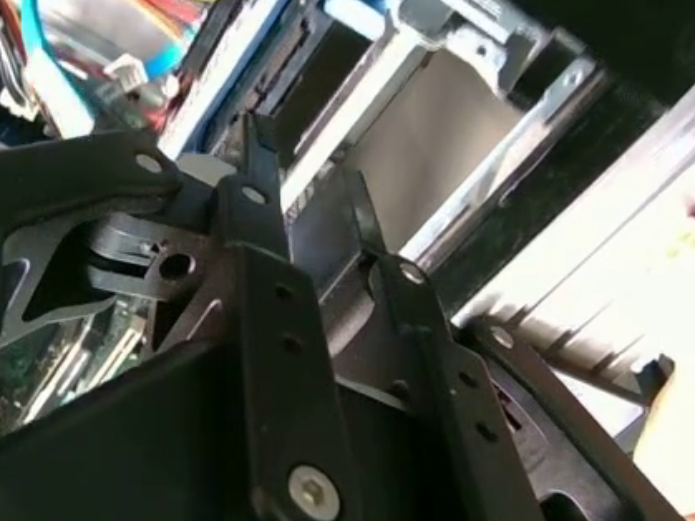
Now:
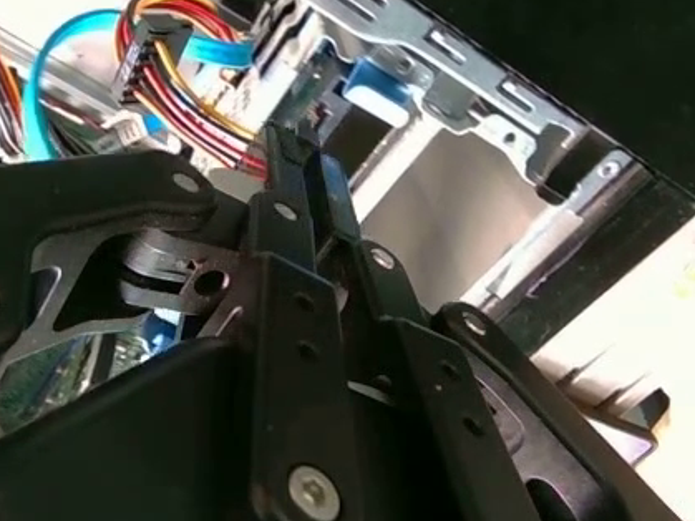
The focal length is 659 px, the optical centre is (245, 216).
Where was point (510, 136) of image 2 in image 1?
[480, 50]
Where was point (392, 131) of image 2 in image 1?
[370, 47]
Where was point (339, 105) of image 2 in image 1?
[321, 21]
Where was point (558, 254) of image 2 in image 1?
[527, 162]
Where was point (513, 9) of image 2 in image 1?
out of view
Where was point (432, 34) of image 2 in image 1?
out of view
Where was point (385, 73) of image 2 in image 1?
out of view
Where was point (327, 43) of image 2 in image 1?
out of view
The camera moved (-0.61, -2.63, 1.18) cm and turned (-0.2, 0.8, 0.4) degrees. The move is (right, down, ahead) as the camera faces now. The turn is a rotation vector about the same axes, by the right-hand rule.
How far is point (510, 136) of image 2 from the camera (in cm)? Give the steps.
Match in image 1: (480, 50)
Lens distortion: small
Corrected for the turn = (480, 50) rotated by (0.2, -0.8, -0.4) degrees = (469, 47)
Parallax in y = 47 − 136 = -89 px
Pixels from centre = 47 − 216 = -169 px
Depth = (focal length × move down − pixels from centre × move ahead) / parallax = (659 × (-2.63) − (-169) × 1.18) / (-89) = (-1733.17 − (-199.42)) / (-89) = -1533.75 / (-89) = 17.2 cm
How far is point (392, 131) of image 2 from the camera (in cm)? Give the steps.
Match in image 1: (370, 47)
Lens distortion: small
Corrected for the turn = (370, 47) rotated by (0.2, -0.8, -0.4) degrees = (359, 44)
Parallax in y = 44 − 131 = -87 px
Pixels from centre = 44 − 216 = -172 px
Depth = (focal length × move down − pixels from centre × move ahead) / parallax = (659 × (-2.63) − (-172) × 1.18) / (-87) = (-1733.17 − (-202.96)) / (-87) = -1530.21 / (-87) = 17.6 cm
